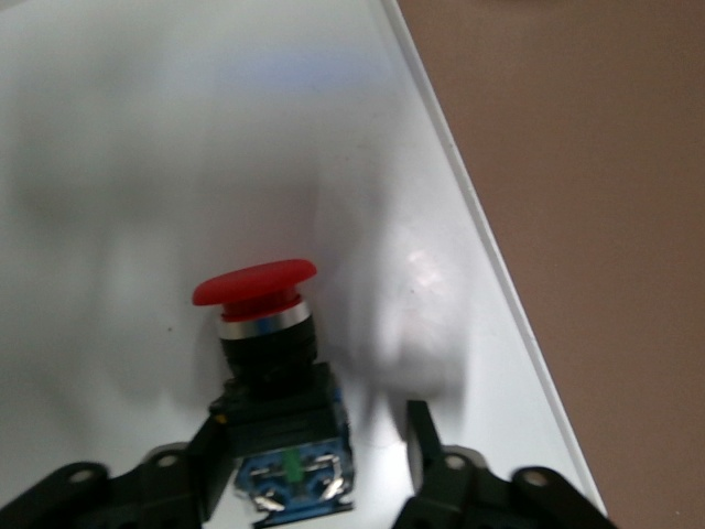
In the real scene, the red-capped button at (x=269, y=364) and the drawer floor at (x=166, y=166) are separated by 0.081 m, point to point.
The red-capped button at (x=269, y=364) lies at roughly 0.135 m from the camera.
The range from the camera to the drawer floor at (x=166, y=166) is 0.154 m.
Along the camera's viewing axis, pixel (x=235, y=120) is 0.152 m out.
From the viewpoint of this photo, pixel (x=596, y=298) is 0.178 m away.
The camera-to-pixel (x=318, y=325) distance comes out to 0.160 m.
